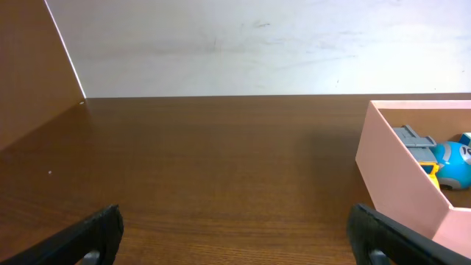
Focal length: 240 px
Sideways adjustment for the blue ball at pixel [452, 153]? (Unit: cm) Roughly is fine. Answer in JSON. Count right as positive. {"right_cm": 26}
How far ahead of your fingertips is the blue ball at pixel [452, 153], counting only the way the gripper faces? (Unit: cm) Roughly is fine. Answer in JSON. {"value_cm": 18}
